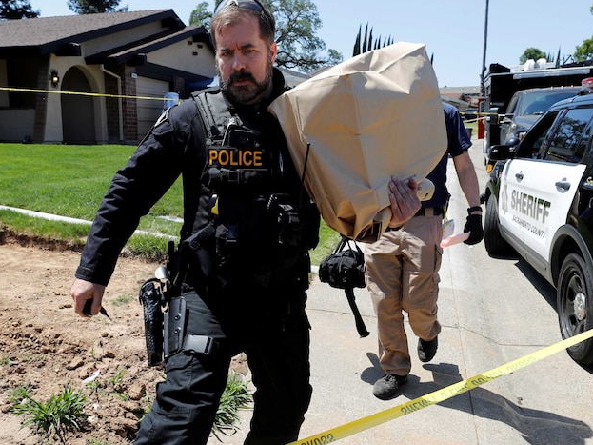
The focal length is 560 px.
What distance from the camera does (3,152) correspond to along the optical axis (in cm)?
1203

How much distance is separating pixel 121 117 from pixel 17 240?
14211 mm

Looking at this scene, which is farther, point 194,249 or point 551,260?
point 551,260

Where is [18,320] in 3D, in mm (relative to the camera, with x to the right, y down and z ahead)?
(-1853, 653, 3665)

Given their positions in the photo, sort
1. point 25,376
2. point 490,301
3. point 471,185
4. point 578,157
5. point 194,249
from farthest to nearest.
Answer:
1. point 490,301
2. point 578,157
3. point 471,185
4. point 25,376
5. point 194,249

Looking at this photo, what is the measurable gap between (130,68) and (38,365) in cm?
1701

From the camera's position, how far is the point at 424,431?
2921mm

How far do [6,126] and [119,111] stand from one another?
3.61 metres

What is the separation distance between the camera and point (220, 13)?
204 cm

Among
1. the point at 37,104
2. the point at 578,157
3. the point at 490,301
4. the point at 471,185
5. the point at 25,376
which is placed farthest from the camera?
the point at 37,104

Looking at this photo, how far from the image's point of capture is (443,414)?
3.10 meters

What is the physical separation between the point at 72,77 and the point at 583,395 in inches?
815

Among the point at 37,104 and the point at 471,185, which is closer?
the point at 471,185

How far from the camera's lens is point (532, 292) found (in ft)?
18.0

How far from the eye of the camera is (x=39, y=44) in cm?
1586

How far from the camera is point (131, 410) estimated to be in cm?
285

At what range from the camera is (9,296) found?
4.12 metres

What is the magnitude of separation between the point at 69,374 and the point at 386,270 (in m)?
1.94

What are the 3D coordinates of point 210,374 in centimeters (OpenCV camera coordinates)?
(-29, 50, 185)

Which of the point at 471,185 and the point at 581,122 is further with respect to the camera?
the point at 581,122

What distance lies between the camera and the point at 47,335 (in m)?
3.49

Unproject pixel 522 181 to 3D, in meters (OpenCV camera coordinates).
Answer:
(2.14, -0.39, 5.41)

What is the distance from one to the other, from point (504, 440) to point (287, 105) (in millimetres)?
2067
